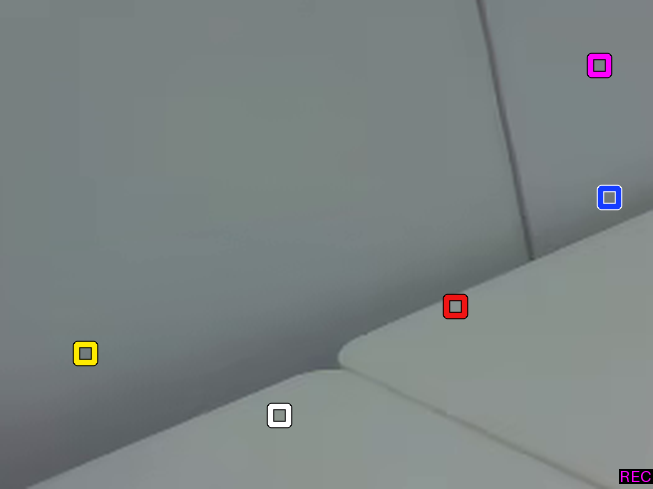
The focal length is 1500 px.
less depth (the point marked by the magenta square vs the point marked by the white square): The point marked by the white square.
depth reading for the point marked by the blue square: 41.5 inches.
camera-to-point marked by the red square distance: 37.9 inches.
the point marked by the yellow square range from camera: 36.2 inches.
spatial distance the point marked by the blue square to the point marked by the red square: 6.4 inches.
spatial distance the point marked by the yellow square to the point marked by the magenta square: 15.6 inches.
